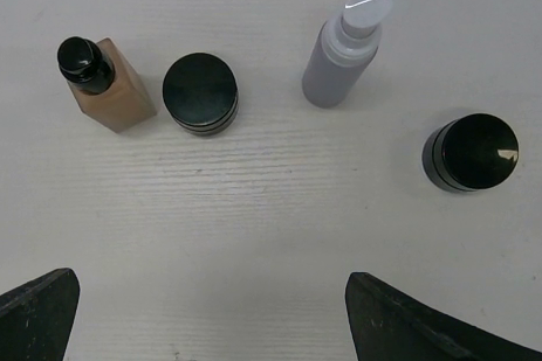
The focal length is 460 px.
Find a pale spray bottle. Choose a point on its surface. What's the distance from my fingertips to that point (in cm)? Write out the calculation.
Where the fingertips would meet: at (211, 280), depth ≈ 14.9 cm
Pale spray bottle: at (344, 46), depth ≈ 21.3 cm
Forward = object depth - fingertip depth = 21.3 - 14.9 = 6.4 cm
Right of the fingertips ≈ 6.0 cm
Down from the fingertips ≈ -10.2 cm
Straight-line distance = sqrt(forward^2 + right^2 + down^2) = sqrt(6.4^2 + 6.0^2 + (-10.2)^2) = 13.5 cm
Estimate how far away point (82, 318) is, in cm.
30.9
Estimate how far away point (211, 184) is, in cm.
30.3
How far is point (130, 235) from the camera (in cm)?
30.6
